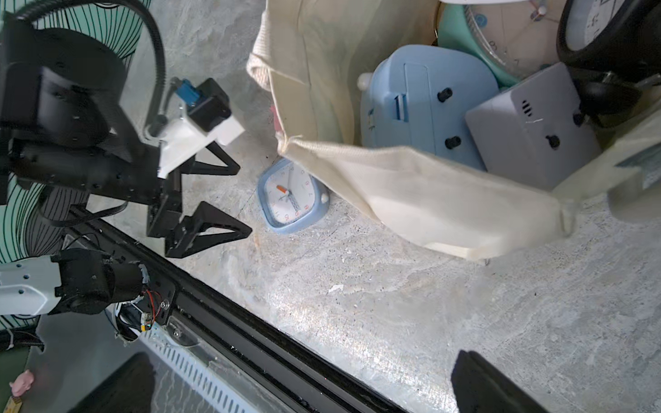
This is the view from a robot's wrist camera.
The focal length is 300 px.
the surface at (x=293, y=396) camera distance = 403 millimeters
the surface at (x=393, y=348) camera distance = 371 millimeters
the surface at (x=612, y=285) camera distance = 315 millimeters
the surface at (x=188, y=25) camera distance = 586 millimeters
the surface at (x=429, y=293) camera distance = 366 millimeters
